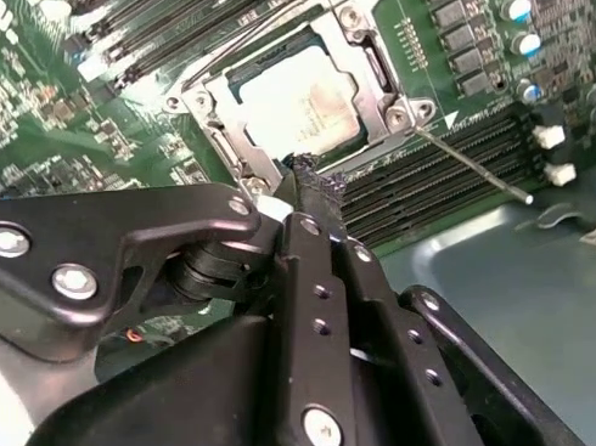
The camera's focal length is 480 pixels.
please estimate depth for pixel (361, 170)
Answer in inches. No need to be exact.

9 in

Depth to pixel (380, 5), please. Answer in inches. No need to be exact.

8 in

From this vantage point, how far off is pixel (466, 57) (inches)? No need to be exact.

8 in

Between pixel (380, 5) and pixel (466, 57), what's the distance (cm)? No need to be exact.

4 cm

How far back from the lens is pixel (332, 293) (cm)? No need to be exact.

9 cm

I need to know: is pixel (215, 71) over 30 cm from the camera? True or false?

false

